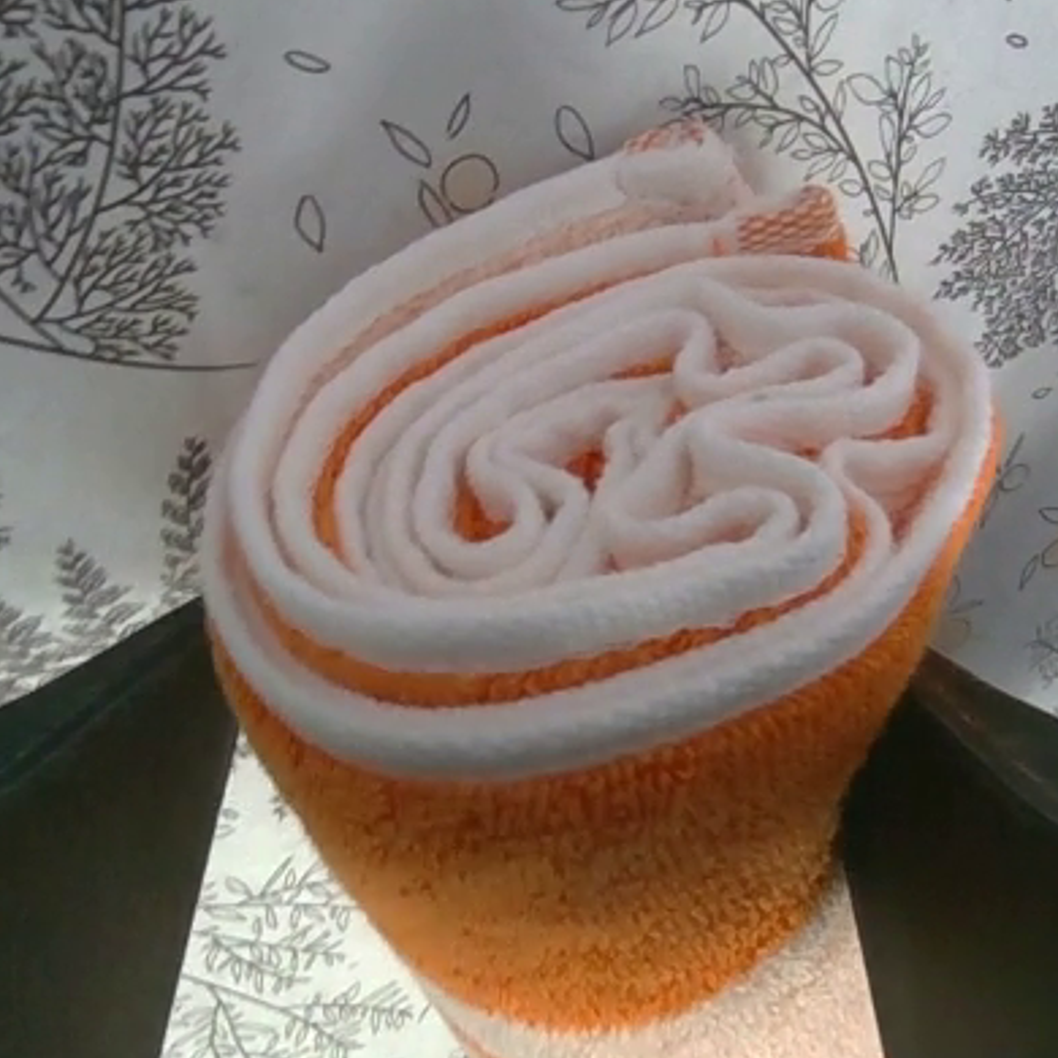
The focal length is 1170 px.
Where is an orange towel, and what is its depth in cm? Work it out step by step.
Position in the image: (600, 489)
Opposite edges: (207, 545), (912, 667)
Span in pixels = √((912 - 207)² + (667 - 545)²) = 715 px
True span ≈ 6.8 cm
Depth = focal length · true span / span in pixels = 1170 · 6.8 / 715 = 11.1 cm
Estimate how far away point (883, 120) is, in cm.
15.8
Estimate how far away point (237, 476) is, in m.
0.114
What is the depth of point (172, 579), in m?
0.155
